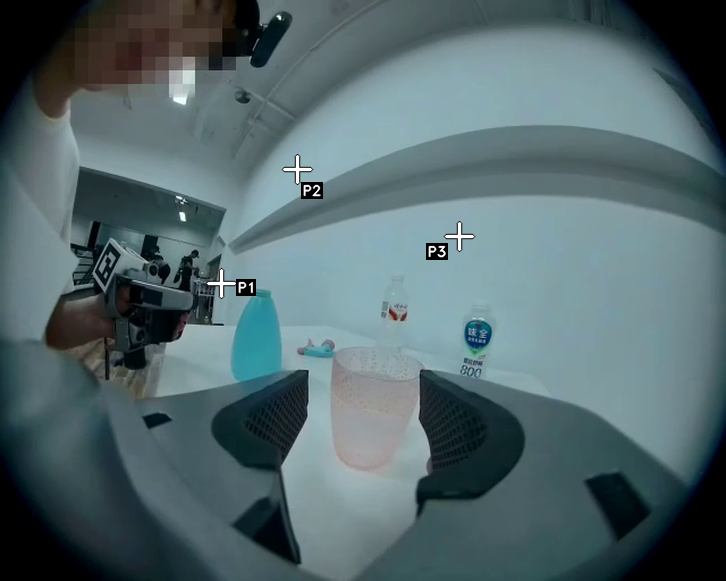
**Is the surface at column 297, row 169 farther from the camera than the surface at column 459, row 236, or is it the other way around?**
The surface at column 297, row 169

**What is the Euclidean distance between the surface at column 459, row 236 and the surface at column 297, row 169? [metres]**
1.195 metres

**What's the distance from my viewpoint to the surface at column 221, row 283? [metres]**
2.369 metres

